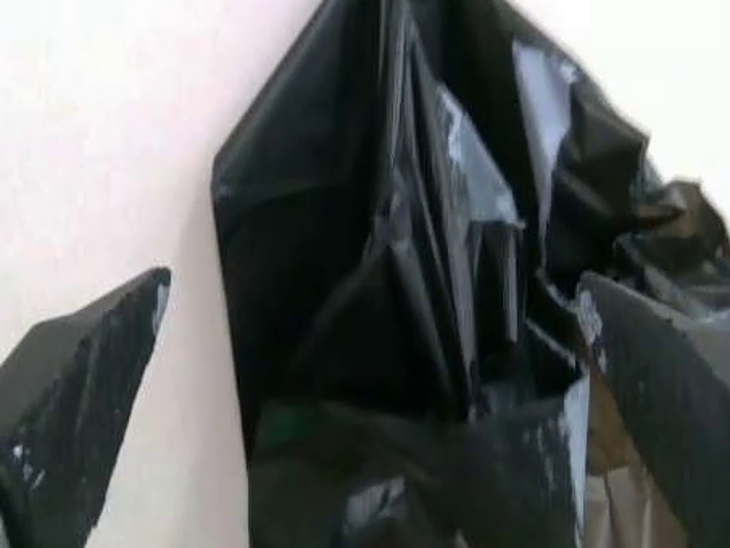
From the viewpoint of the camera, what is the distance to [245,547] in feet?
1.438

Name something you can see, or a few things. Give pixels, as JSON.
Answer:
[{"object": "bag", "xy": [461, 381]}]

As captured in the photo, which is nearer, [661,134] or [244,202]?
[244,202]

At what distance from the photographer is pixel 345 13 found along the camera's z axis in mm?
326

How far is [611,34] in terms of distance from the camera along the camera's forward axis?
497 mm

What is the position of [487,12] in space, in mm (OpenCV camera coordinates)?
(82, -132, 358)

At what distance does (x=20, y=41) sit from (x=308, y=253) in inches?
7.56

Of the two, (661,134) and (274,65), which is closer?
(274,65)

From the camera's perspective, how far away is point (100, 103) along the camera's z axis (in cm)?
30.6

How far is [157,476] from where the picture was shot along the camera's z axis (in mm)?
383

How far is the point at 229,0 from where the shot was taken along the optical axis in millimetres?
328

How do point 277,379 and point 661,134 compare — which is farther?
point 661,134

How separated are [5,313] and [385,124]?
0.255m

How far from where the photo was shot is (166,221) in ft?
1.119

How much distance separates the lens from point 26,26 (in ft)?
0.914

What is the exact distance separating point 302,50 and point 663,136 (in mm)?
424

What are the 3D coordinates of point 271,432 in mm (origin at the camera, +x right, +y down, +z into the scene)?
(-68, 86, 372)

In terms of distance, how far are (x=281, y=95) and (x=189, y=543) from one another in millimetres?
279
